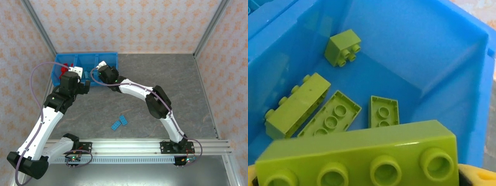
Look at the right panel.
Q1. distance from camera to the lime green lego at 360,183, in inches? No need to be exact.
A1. 3 in

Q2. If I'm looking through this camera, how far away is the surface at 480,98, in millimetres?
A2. 179 mm

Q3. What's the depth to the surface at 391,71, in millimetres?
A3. 305 mm

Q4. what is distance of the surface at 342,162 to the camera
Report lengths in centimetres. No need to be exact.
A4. 7 cm

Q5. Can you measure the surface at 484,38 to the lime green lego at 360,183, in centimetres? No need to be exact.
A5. 20 cm

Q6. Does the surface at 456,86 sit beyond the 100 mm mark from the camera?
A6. yes

